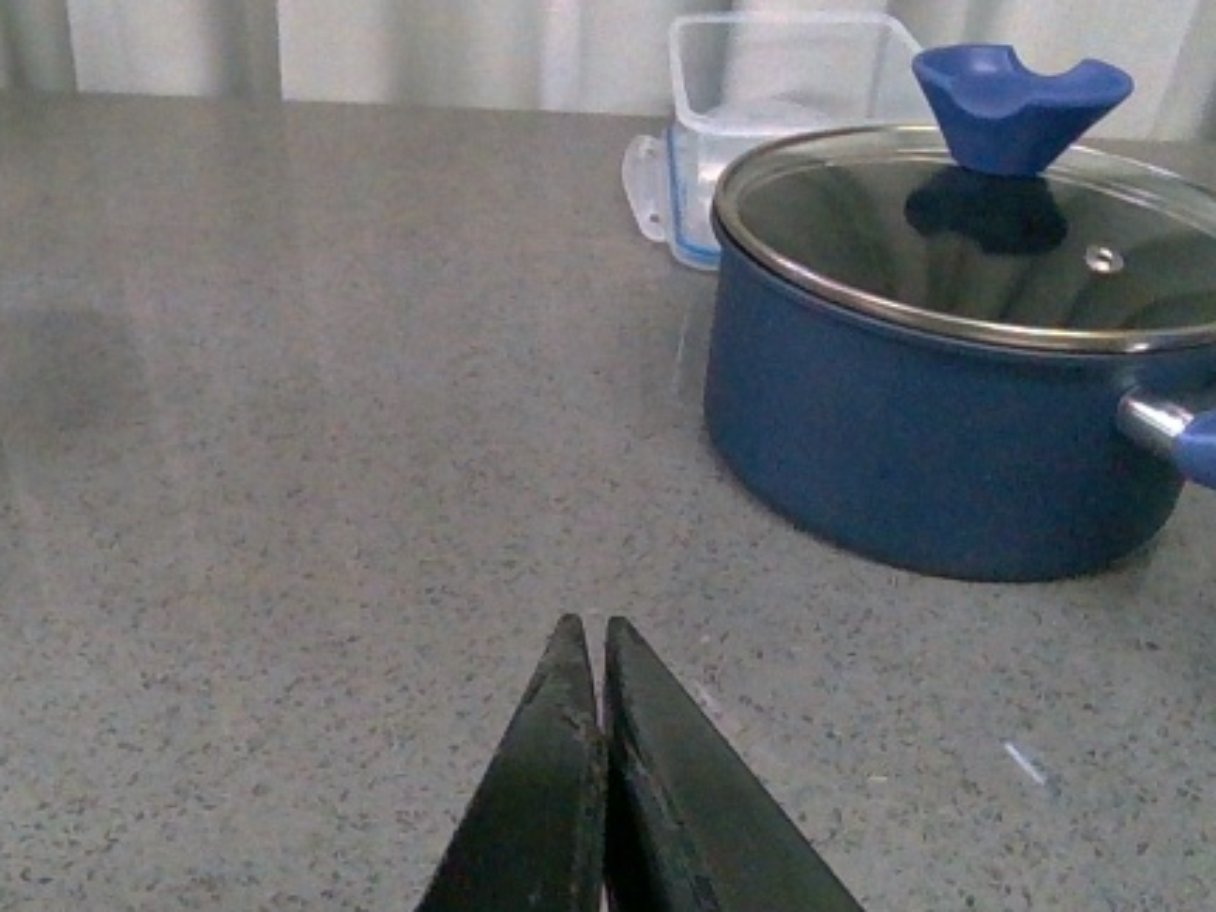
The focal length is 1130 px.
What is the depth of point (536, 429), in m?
0.42
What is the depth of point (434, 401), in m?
0.44
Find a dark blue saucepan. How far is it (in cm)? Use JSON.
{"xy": [980, 330], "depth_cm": 29.8}
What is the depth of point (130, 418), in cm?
43.0
